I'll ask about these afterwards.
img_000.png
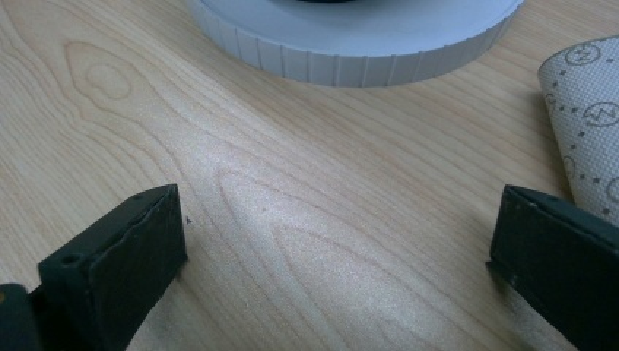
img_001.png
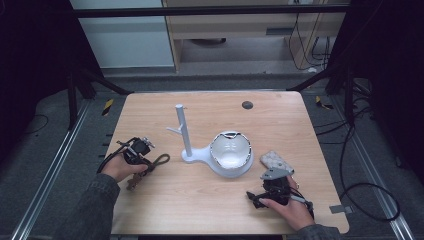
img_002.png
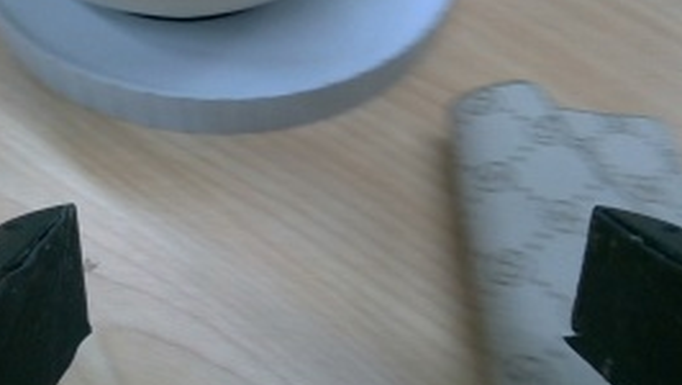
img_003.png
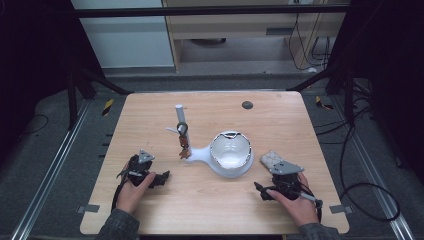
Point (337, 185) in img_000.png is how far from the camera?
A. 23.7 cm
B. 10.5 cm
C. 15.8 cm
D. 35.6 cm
B
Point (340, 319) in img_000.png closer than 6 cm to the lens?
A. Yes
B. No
B
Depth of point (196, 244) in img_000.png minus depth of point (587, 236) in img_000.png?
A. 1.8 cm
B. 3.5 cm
B
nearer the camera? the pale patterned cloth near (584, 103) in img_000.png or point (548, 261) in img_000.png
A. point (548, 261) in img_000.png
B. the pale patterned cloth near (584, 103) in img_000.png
A
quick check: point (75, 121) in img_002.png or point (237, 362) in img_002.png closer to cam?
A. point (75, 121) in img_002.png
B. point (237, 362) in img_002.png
B
